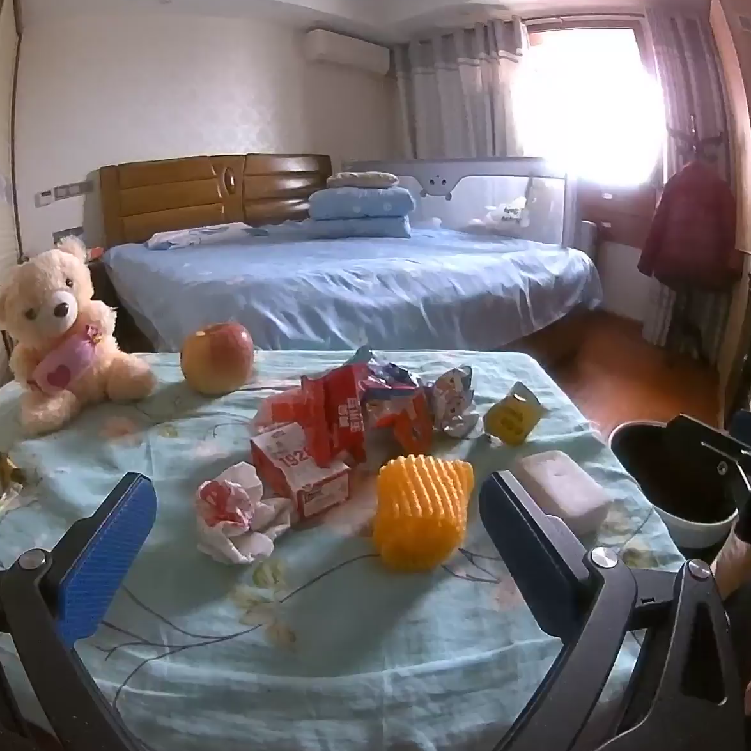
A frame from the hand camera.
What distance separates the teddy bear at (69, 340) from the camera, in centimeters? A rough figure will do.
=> approximately 39 centimeters
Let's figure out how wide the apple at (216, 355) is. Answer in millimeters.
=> approximately 92 millimeters
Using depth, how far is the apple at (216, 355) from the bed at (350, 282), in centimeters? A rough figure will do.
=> approximately 41 centimeters
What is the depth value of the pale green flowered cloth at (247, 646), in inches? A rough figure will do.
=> approximately 7 inches
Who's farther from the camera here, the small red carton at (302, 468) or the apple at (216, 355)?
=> the apple
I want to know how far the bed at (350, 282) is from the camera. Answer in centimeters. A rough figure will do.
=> approximately 78 centimeters
